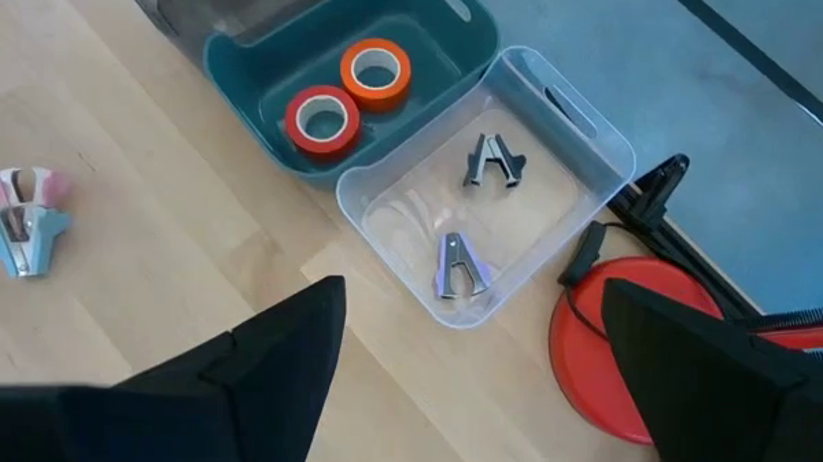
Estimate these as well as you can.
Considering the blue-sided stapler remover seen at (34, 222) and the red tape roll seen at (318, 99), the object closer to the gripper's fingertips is the red tape roll.
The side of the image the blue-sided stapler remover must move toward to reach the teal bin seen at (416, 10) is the right.
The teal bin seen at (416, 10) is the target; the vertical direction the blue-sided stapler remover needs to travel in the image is up.
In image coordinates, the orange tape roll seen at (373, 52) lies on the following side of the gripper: left.
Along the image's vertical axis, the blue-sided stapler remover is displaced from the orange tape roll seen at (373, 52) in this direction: down.
